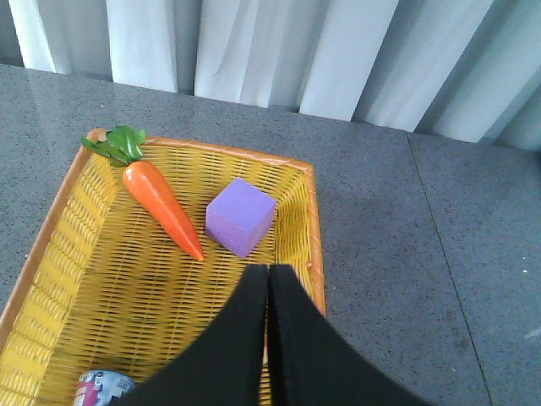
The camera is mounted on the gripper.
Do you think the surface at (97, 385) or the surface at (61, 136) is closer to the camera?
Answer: The surface at (97, 385)
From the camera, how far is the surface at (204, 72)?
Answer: 0.665 metres
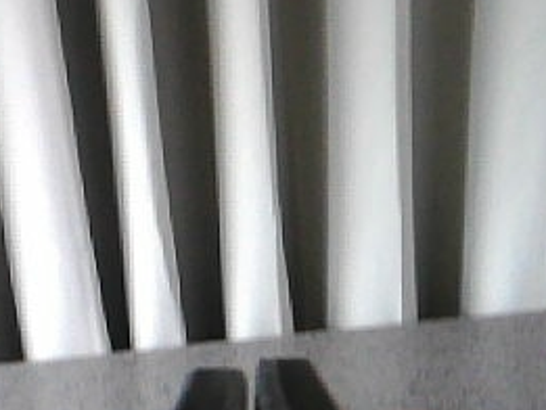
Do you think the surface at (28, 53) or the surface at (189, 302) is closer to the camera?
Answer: The surface at (28, 53)
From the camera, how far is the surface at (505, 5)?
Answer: 0.683 metres
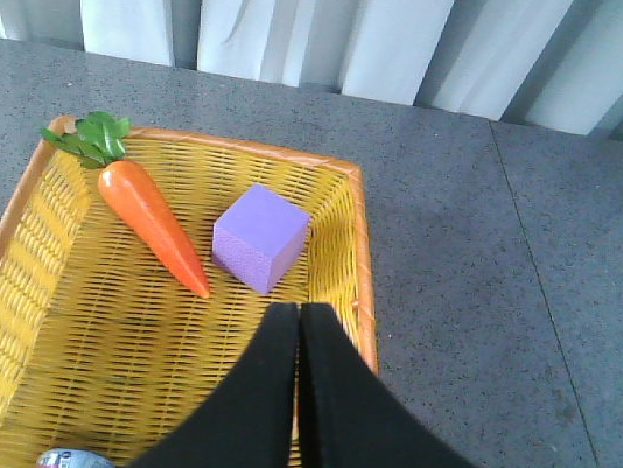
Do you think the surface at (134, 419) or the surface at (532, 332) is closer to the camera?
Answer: The surface at (134, 419)
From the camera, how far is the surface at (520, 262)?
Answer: 0.620 metres
